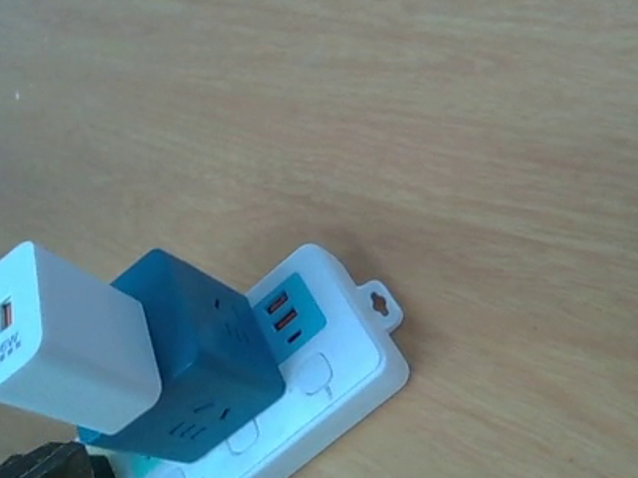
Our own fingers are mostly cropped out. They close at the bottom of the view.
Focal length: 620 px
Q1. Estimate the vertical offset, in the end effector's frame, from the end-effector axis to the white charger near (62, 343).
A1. 0.032 metres down

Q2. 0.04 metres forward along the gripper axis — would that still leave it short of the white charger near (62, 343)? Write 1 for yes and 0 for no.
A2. 1

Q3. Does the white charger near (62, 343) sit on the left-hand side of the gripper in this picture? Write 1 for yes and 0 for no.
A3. 1

